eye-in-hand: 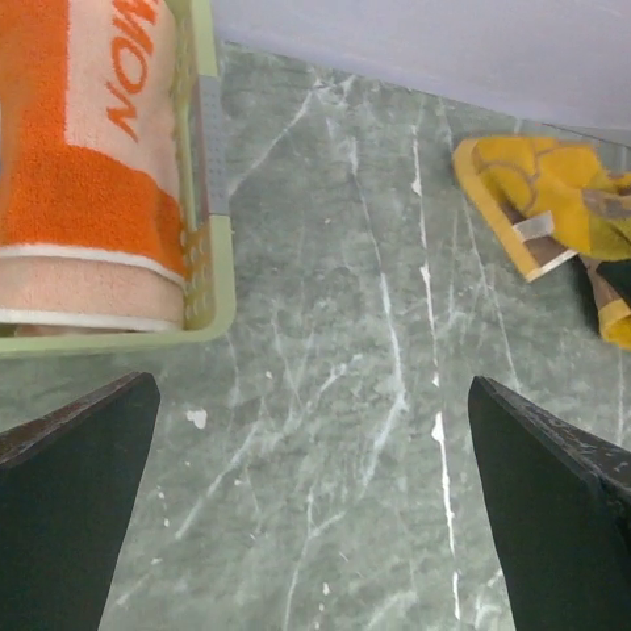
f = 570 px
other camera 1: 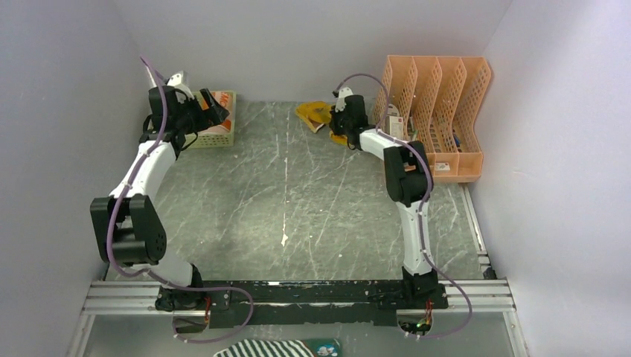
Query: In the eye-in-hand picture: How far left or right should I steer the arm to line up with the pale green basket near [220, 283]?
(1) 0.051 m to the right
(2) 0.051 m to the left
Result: 2
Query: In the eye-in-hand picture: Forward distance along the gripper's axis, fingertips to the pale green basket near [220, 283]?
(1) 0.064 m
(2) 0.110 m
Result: 2
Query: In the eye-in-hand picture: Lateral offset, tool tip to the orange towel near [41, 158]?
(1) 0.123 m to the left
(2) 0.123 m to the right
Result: 1
